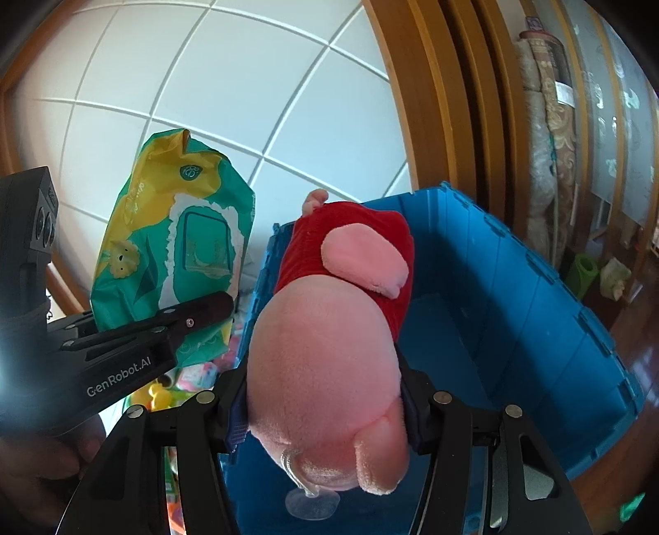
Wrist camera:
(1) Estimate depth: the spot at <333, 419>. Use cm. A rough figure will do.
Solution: That's 8 centimeters.
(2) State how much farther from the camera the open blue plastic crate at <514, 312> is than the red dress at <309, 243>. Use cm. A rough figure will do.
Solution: The open blue plastic crate at <514, 312> is 17 centimeters farther back.
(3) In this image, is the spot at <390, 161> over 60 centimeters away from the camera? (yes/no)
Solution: Yes
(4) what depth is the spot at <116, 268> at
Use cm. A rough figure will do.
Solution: The spot at <116, 268> sits about 10 centimeters away.
